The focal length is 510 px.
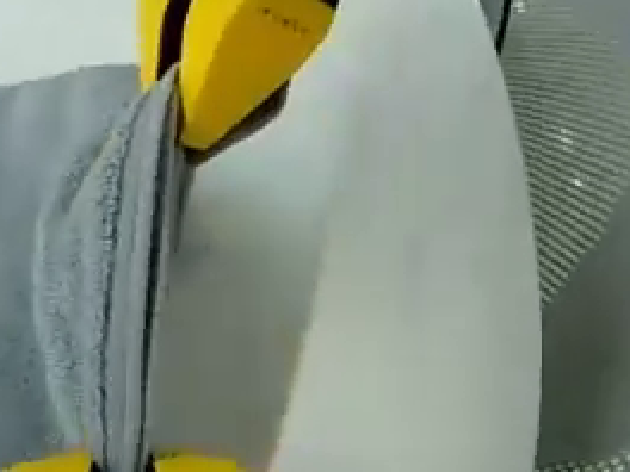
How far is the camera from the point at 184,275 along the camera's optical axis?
170mm

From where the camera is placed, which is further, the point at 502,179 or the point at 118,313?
the point at 502,179

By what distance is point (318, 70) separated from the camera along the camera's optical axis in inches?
9.38

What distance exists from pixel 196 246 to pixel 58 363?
7.0 cm

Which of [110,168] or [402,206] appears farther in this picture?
[402,206]

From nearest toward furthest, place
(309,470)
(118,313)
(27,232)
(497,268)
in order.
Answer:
1. (118,313)
2. (309,470)
3. (27,232)
4. (497,268)

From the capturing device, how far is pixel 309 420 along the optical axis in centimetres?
14.6

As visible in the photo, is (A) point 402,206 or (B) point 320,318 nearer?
(B) point 320,318

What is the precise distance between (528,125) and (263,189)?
0.136 m

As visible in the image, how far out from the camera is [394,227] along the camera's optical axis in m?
0.189

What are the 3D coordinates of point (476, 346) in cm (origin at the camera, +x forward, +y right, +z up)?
(16.4, 5.7, -3.6)

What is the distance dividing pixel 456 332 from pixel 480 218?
0.050 meters

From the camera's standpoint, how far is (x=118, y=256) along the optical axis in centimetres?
10.2

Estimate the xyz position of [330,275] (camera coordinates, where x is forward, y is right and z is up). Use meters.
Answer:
(0.176, 0.006, -0.013)

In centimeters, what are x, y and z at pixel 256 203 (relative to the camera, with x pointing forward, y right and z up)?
(19.0, -2.2, 1.2)

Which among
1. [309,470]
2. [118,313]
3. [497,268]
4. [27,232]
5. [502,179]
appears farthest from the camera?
[502,179]

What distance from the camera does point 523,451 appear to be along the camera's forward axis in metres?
0.145

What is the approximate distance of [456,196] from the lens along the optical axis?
0.653ft

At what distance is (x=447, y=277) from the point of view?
17.8 cm

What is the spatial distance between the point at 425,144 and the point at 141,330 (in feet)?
0.505

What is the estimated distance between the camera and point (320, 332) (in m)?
0.163

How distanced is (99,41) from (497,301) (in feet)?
0.778
